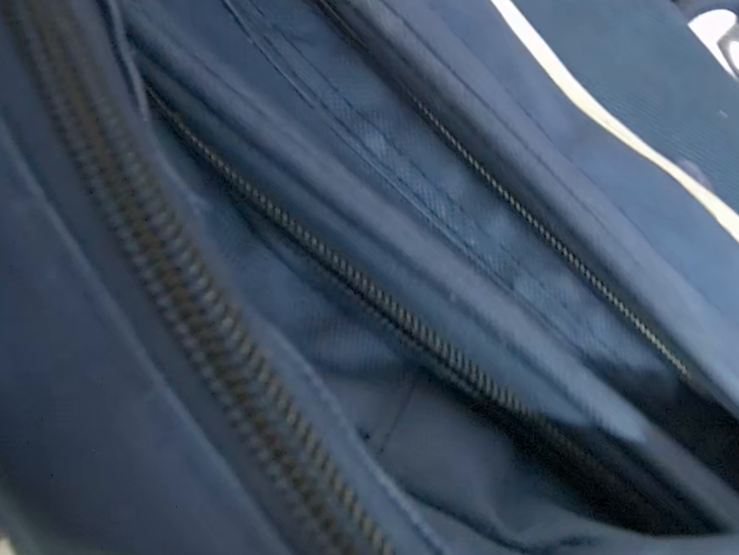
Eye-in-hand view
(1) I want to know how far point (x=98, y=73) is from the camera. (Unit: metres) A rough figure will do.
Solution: 0.10 m
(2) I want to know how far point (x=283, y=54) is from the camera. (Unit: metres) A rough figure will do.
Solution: 0.14 m
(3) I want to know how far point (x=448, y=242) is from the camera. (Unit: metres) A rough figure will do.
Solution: 0.13 m
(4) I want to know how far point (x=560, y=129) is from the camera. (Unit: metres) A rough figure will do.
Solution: 0.13 m
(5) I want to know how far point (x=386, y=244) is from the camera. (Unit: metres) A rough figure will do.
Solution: 0.13 m
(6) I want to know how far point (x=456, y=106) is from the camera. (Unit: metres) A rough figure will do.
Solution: 0.13 m
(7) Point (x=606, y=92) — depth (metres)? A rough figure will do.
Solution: 0.15 m
